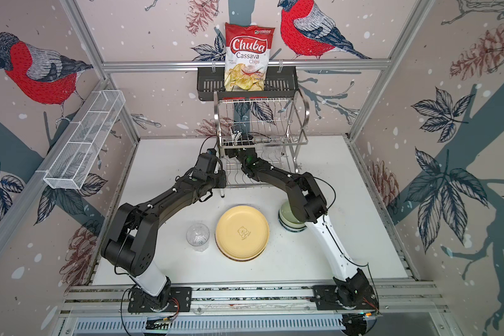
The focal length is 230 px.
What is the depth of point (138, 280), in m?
0.538
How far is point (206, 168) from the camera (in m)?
0.710
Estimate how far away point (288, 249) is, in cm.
85.2
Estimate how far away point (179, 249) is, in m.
0.851
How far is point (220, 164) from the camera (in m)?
0.743
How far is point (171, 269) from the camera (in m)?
0.815
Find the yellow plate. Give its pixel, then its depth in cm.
(242, 232), 86.2 cm
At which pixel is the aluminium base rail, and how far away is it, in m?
(287, 305), 0.736 m
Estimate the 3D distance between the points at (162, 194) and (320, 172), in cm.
79.2
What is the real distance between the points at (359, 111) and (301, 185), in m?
0.698
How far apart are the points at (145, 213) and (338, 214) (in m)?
0.799
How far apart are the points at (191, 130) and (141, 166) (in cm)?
32.5
